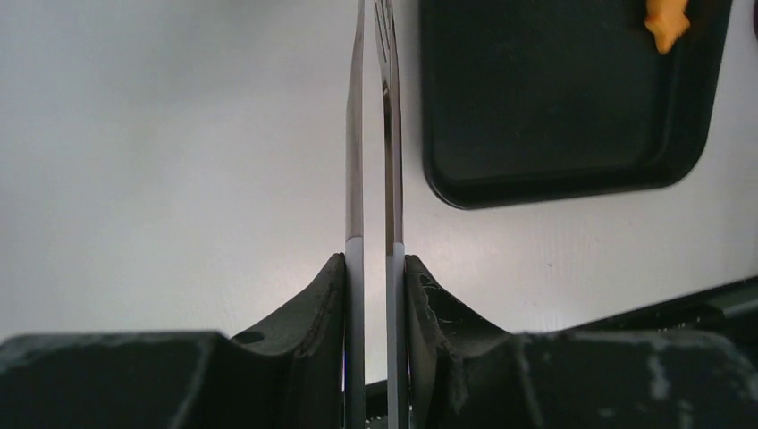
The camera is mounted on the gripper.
<question>from the fingertips to the orange pastry, what's the x, y, z offset in centimeters? axes are x right, y down, z forward.</question>
<answer>(21.6, -16.3, 13.6)</answer>
